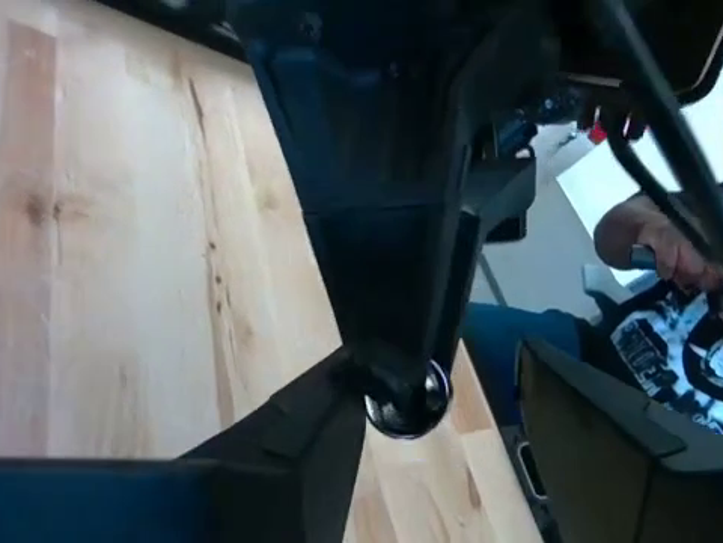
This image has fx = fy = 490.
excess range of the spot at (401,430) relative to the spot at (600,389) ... 2.3cm.
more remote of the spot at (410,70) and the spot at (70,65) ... The spot at (70,65).
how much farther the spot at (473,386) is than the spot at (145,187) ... 8.4cm.
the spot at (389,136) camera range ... 8.5cm.
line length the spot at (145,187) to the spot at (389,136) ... 29.4cm.
